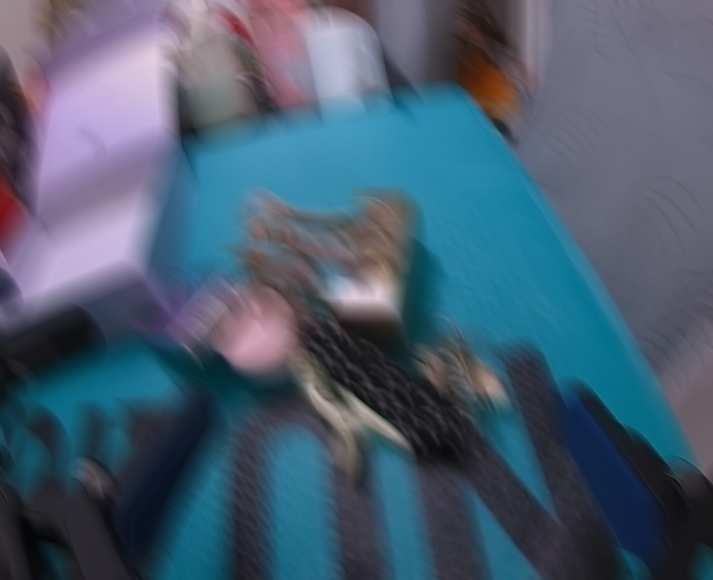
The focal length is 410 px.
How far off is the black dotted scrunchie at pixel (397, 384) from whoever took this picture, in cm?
19.8 cm

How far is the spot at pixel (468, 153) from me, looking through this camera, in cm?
36.3 cm

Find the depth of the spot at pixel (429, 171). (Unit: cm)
35.6 cm

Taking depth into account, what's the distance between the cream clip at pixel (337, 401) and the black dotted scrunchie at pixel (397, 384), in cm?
3.4 cm

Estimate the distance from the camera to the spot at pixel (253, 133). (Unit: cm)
46.4 cm

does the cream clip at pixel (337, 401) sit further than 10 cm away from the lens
yep

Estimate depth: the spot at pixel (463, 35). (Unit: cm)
211.9 cm

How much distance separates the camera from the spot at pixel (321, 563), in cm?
16.6 cm

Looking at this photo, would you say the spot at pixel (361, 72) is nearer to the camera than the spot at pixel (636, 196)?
nope

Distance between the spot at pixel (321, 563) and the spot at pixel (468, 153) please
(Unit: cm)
35.0 cm

